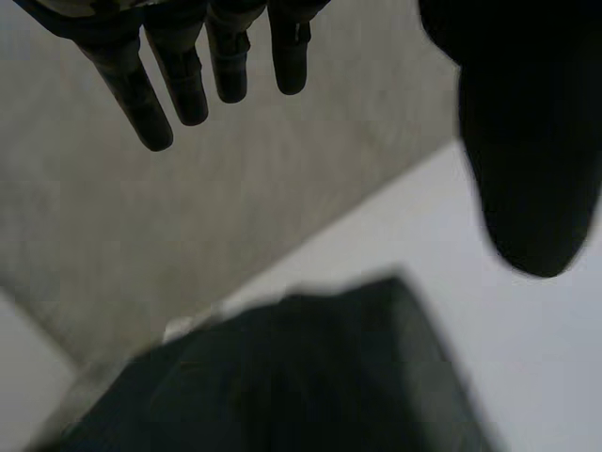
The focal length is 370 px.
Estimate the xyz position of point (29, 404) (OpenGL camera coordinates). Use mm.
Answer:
(-328, -211, -441)

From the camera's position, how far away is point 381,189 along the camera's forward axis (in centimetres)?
68.5

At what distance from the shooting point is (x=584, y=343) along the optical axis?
23.8 centimetres

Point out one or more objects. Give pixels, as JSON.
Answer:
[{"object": "cloth", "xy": [281, 376]}]

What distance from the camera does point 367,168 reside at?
0.668 meters

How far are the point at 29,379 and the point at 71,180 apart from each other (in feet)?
0.882

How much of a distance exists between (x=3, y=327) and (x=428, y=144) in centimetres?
73.1

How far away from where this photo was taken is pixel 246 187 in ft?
1.982

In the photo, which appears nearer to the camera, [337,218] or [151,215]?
[151,215]

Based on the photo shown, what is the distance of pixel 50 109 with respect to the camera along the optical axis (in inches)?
19.70

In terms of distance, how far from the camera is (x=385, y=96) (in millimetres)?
655

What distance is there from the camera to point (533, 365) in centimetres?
24.2

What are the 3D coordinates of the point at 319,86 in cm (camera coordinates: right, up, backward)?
(2.9, 23.8, -61.5)

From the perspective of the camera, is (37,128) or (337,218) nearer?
(37,128)

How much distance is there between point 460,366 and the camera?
270mm

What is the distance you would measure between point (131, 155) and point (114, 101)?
0.078 meters

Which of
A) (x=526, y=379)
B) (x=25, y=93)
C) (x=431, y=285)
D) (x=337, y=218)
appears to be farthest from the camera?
(x=337, y=218)

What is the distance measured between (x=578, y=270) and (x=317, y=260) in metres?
0.343
